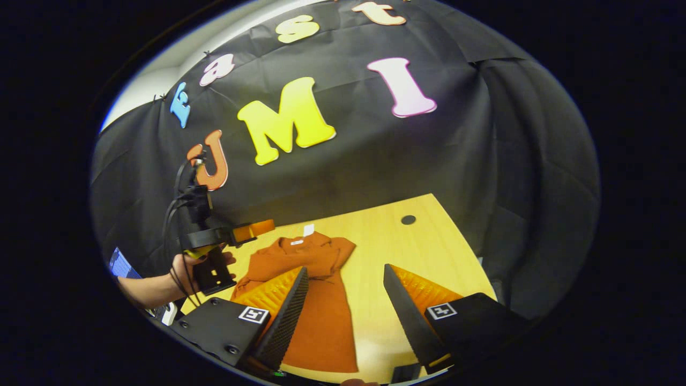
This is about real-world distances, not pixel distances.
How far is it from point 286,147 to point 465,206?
88.8 centimetres

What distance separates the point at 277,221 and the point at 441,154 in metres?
0.835

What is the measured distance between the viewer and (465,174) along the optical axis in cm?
63.6

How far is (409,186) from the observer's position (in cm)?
68.9

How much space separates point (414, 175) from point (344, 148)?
310 millimetres

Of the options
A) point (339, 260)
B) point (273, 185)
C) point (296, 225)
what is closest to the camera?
point (339, 260)

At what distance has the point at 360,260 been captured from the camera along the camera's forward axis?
48.6 centimetres

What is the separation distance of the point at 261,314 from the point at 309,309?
0.398 metres

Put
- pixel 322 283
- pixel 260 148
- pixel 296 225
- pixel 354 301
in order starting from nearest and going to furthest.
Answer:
pixel 354 301
pixel 322 283
pixel 260 148
pixel 296 225

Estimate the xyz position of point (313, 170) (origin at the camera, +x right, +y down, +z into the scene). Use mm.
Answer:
(-120, -120, 656)

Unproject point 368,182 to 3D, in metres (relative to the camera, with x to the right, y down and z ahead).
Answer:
(0.098, -0.069, 0.681)

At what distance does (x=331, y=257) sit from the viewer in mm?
505

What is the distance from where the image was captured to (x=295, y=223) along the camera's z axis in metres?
0.824

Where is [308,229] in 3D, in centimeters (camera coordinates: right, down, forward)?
(-15.8, 16.2, 74.3)

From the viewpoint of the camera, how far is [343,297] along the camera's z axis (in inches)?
14.60

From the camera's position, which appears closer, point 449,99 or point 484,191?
point 449,99

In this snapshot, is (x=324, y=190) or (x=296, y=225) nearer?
(x=324, y=190)

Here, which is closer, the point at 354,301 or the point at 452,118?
the point at 354,301

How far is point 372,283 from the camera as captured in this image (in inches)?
15.50

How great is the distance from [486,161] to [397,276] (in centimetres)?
83.5

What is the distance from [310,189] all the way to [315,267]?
0.363 meters

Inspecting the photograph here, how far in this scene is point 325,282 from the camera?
0.436m

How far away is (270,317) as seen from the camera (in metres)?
0.066
